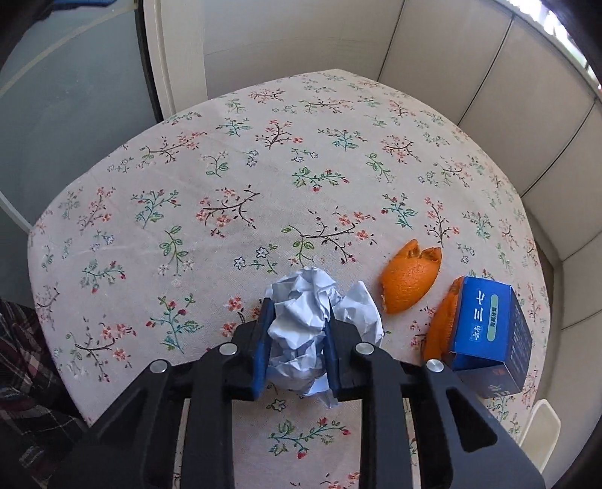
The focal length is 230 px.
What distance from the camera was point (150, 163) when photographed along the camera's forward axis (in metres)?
0.204

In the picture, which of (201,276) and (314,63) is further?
(314,63)

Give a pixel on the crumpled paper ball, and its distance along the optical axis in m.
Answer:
[305,319], 0.095 m

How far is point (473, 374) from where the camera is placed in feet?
0.349

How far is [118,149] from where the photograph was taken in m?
0.207

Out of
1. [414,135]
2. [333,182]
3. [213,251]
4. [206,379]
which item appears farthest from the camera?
[414,135]

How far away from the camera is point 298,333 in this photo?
3.67 inches

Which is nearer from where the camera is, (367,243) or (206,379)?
(206,379)

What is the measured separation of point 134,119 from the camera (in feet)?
0.762

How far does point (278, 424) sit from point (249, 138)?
26.1 cm

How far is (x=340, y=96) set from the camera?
307 millimetres

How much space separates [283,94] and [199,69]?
0.441ft

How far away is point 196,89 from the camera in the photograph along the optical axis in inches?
10.25

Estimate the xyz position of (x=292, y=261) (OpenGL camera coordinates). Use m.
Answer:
(-0.003, -0.010, -0.172)

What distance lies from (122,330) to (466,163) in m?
0.455

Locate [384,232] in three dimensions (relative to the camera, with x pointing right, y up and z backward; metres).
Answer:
(0.078, 0.014, -0.195)

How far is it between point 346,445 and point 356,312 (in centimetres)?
10.0

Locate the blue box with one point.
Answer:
[489, 326]

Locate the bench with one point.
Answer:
(263, 169)

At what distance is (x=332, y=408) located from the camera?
126 millimetres
